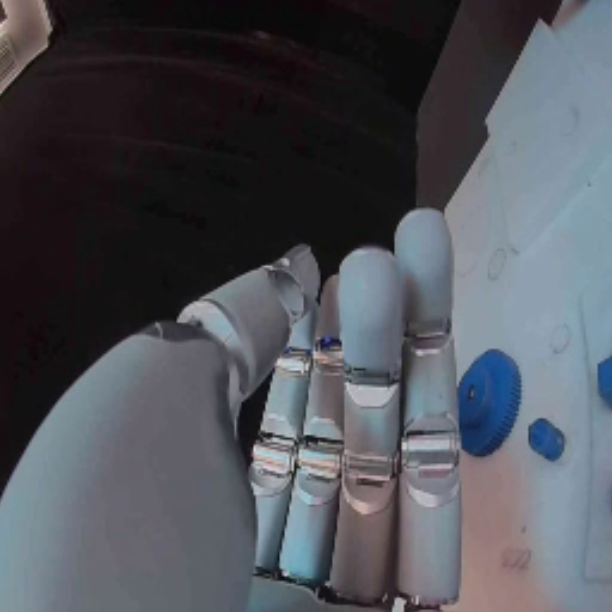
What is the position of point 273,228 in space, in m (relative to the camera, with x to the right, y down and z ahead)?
(-0.070, -0.143, 0.742)

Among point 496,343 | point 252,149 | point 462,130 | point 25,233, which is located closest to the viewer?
point 496,343

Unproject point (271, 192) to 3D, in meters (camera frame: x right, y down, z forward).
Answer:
(-0.077, -0.223, 0.787)

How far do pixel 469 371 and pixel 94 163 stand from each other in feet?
2.934

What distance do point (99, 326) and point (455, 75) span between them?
706 millimetres

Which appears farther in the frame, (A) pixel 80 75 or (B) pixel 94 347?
(A) pixel 80 75

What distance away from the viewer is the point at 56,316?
1.759 ft

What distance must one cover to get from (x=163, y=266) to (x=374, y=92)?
90.1 centimetres

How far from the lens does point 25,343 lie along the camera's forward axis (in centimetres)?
49.6

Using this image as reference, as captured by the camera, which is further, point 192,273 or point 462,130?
point 192,273

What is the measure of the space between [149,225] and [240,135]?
341 mm

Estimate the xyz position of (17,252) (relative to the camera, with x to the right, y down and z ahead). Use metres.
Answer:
(-0.667, -0.141, 0.570)

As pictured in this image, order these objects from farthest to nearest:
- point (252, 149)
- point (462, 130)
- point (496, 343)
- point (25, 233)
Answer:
point (252, 149), point (25, 233), point (462, 130), point (496, 343)

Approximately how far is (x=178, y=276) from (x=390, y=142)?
737mm

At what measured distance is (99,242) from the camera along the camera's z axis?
0.626 m

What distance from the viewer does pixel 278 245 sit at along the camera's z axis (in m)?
0.727

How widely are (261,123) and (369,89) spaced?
45.6cm

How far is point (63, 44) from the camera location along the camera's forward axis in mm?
978

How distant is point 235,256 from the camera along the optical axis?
68.5 centimetres

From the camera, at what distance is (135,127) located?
797mm

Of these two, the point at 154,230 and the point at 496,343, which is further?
the point at 154,230

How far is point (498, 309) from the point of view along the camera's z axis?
0.813ft

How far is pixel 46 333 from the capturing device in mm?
517
